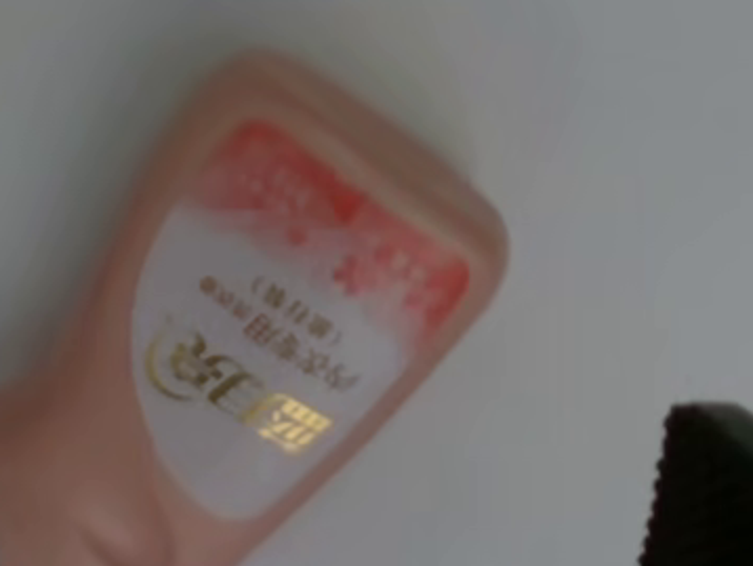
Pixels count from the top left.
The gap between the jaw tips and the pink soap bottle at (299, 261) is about 58 millimetres.
